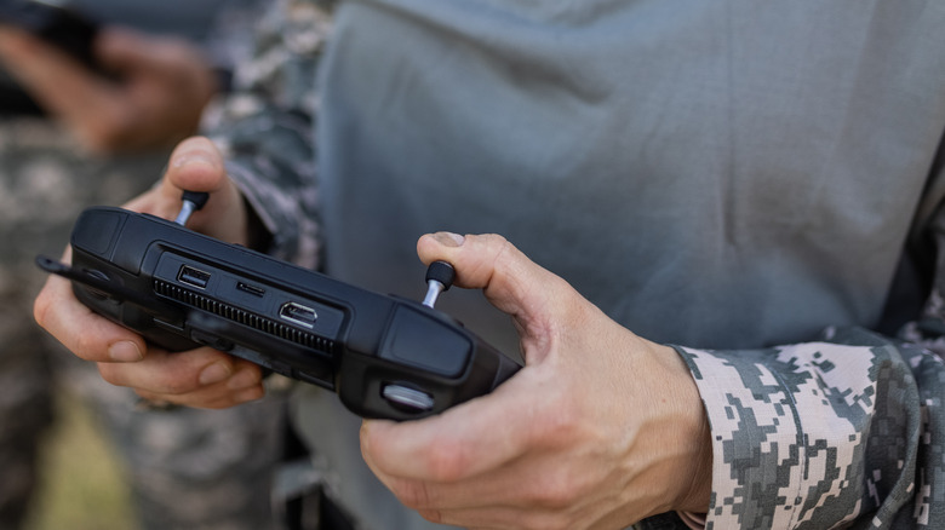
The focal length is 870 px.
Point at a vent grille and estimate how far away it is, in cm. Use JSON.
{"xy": [244, 316], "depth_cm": 31.8}
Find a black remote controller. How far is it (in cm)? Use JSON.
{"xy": [278, 316], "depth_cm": 31.3}
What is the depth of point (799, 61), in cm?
36.6
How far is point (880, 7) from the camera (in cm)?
35.5
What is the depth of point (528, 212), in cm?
42.6
